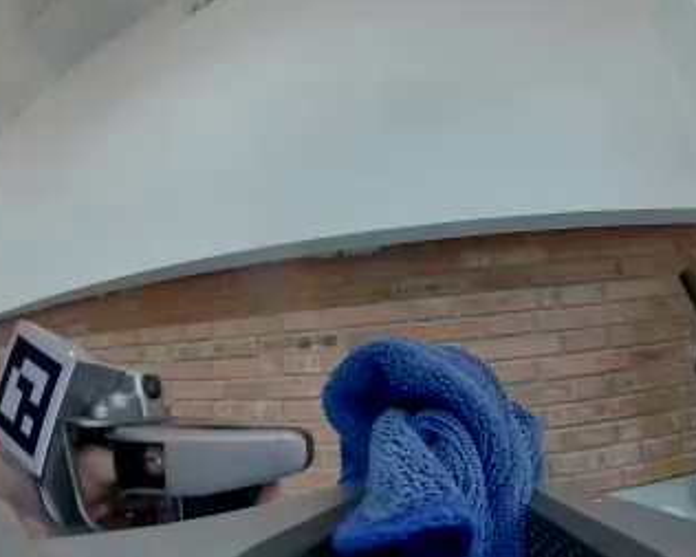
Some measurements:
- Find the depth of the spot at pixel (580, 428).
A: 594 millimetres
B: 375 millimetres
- A: 594 millimetres
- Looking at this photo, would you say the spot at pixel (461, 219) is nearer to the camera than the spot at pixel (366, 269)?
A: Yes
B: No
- A: Yes
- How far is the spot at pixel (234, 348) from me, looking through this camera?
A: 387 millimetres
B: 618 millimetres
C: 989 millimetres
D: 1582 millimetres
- C: 989 millimetres
